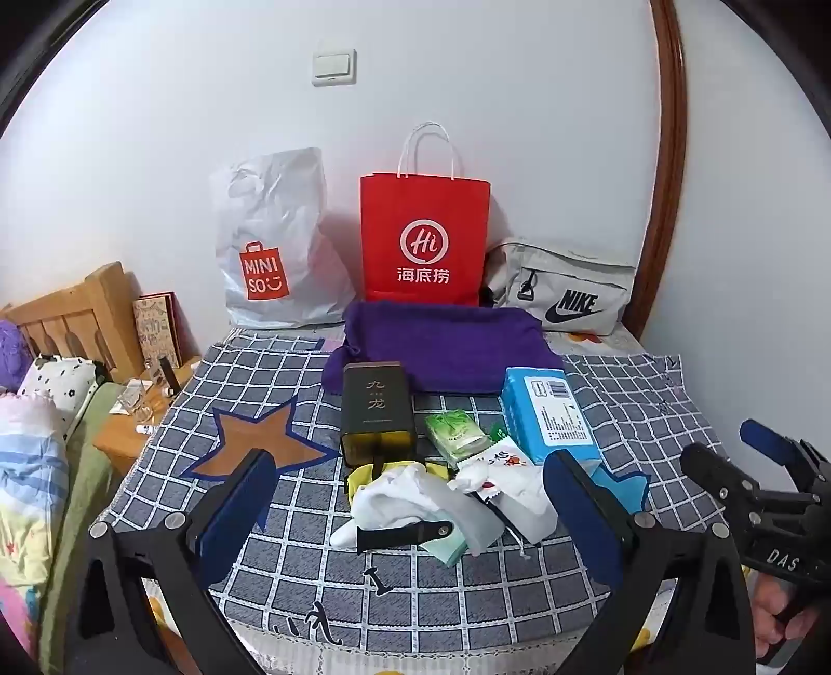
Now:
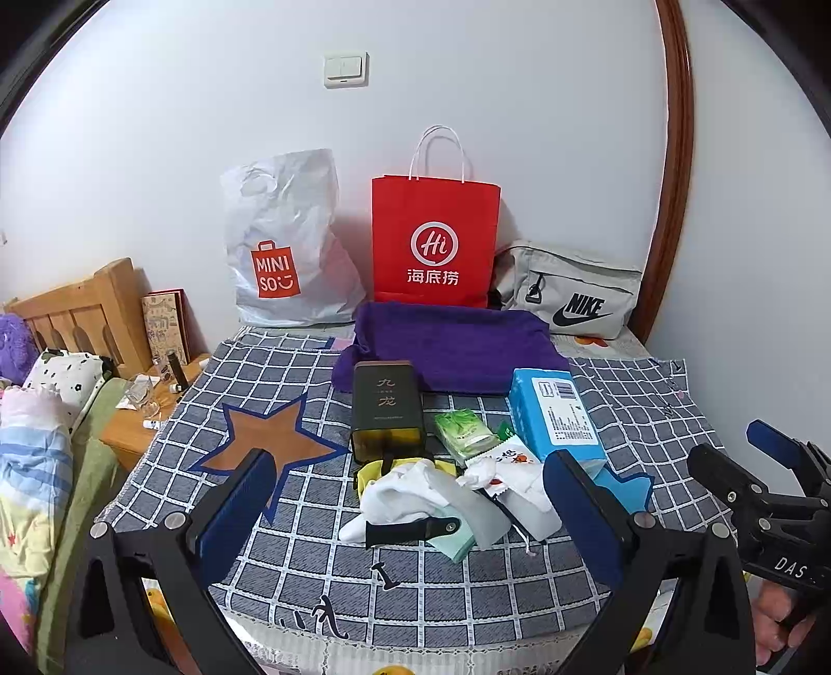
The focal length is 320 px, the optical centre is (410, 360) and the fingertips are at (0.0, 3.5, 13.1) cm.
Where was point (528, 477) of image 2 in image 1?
[522, 480]
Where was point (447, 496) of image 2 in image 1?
[438, 501]
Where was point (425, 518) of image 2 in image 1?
[417, 522]
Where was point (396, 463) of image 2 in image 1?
[386, 467]
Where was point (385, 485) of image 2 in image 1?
[375, 490]
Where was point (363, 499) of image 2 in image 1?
[354, 504]
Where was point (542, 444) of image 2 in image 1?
[535, 444]
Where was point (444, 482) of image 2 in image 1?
[435, 486]
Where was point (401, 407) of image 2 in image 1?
[391, 409]
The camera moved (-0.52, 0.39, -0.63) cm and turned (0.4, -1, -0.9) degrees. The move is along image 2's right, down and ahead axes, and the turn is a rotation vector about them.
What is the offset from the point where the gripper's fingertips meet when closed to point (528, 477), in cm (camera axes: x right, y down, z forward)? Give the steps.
In image 1: (522, 480)
Lens distortion: too large to triangulate
Depth by eye ≈ 25.2 cm
Right of the camera ≈ 10.3 cm
Down from the camera ≈ 10.2 cm
From the fingertips = (right, down, depth) − fingertips = (10.3, 10.2, 25.2) − (0.0, 3.5, 13.1) = (10.3, 6.7, 12.1) cm
If I closed now, would that point be between the fingertips? no
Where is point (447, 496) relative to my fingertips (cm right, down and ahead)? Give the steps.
In image 1: (438, 501)
Lens distortion: small
Corrected for the turn = (438, 501) rotated by (-0.4, 1, 0.9) degrees = (441, 504)
Parallax in y = 504 − 496 = 8 px, too small to triangulate
Depth by eye ≈ 24.6 cm
Right of the camera ≈ 3.0 cm
Down from the camera ≈ 11.2 cm
From the fingertips = (right, down, depth) − fingertips = (3.0, 11.2, 24.6) − (0.0, 3.5, 13.1) = (3.0, 7.7, 11.5) cm
If I closed now, would that point be between the fingertips? no
